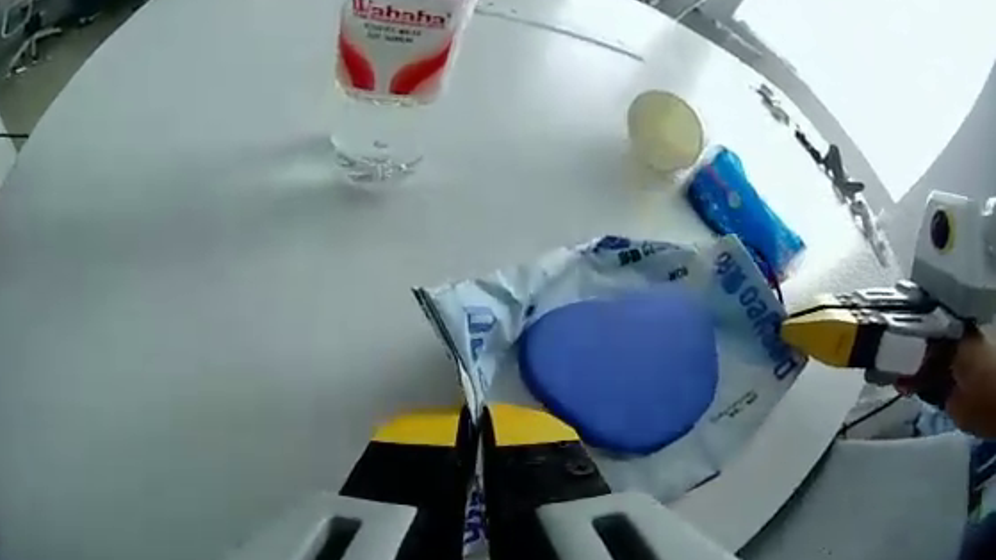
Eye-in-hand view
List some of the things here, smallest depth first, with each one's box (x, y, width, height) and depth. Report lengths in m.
1. blue oval object: [518, 285, 200, 170]; 0.151 m
2. paper cup: [627, 91, 79, 82]; 0.274 m
3. blue snack packet: [686, 148, 119, 134]; 0.286 m

